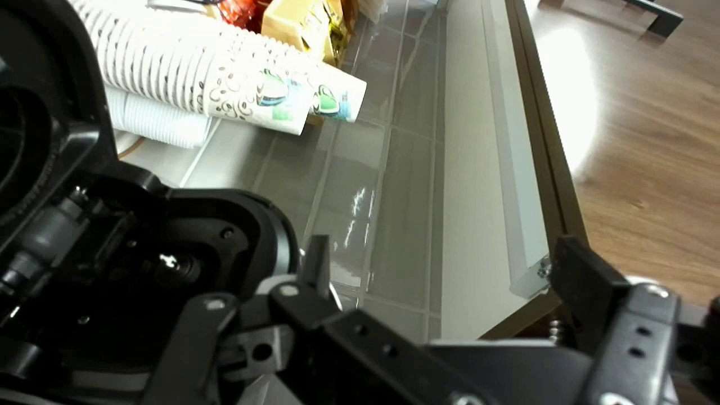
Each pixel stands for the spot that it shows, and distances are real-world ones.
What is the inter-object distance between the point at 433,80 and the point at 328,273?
950 mm

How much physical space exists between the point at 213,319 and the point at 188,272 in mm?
94

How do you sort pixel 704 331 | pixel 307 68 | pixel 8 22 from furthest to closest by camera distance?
pixel 307 68
pixel 8 22
pixel 704 331

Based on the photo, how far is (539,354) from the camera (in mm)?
92

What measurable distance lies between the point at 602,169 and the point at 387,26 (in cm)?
86.7

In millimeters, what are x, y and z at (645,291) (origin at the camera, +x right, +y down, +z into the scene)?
(78, 24, 115)

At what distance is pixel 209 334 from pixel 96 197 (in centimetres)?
13.5

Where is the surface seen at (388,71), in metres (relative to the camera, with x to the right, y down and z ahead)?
(0.061, -0.315, 0.981)

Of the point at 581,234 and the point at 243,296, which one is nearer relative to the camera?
the point at 243,296

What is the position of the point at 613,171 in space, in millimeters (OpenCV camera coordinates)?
(227, -30, 374)

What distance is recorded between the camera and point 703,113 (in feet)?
1.609

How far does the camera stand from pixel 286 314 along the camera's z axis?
0.345ft

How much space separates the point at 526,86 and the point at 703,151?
0.632 ft

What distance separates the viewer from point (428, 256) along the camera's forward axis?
69.7cm

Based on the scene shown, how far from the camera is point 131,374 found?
0.155 m

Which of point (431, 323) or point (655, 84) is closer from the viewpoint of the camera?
point (655, 84)

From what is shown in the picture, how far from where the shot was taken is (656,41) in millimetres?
601

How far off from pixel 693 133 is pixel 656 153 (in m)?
0.089

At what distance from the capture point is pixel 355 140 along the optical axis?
31.93 inches

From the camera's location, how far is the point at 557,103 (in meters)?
0.425

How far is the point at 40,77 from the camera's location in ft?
0.521

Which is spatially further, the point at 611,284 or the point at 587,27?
the point at 587,27

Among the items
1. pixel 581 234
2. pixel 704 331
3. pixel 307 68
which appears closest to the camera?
pixel 704 331
